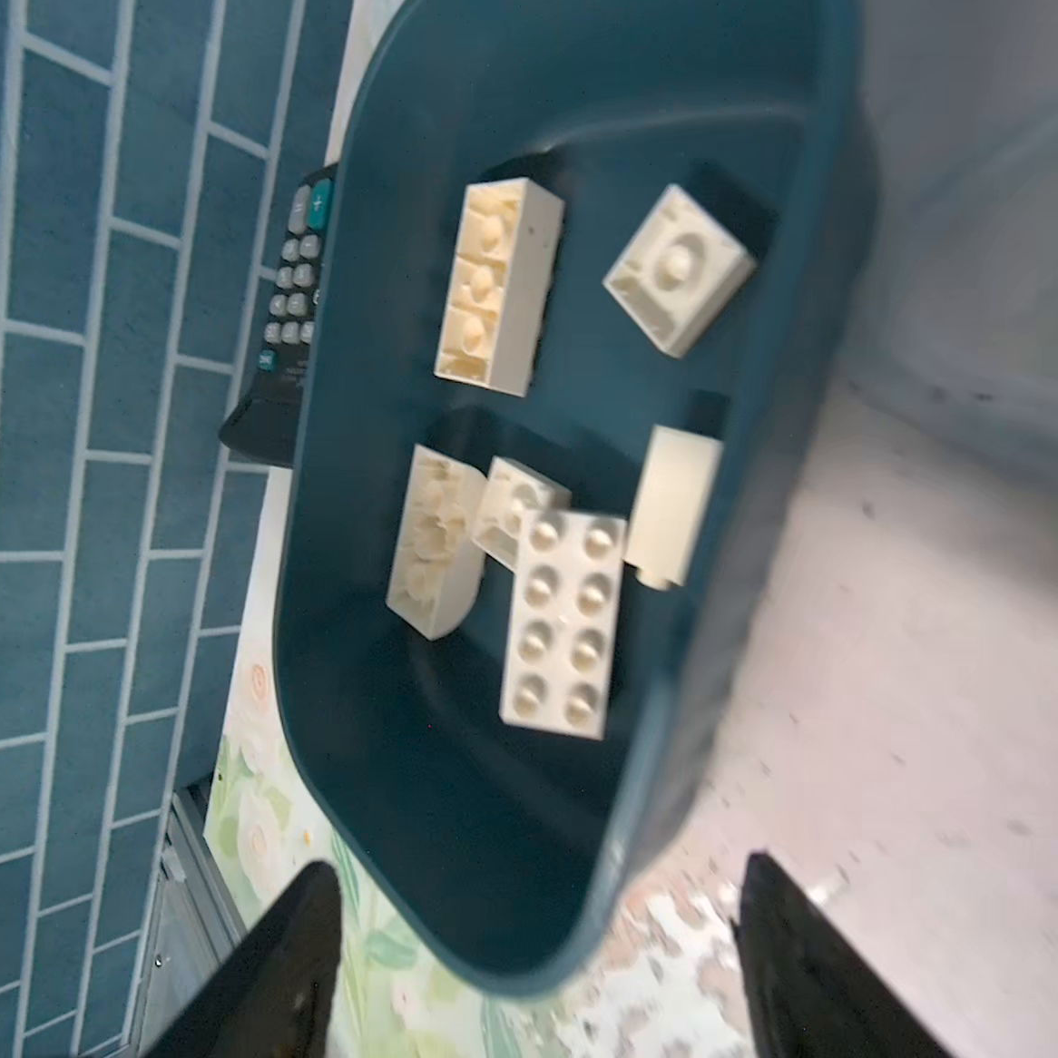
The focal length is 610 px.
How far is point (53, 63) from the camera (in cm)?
28.5
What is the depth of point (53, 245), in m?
0.312
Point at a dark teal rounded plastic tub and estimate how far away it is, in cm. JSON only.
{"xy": [607, 84], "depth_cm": 18.8}
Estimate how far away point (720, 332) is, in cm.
17.8
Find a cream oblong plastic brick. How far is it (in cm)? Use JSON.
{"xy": [510, 220], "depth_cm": 21.0}
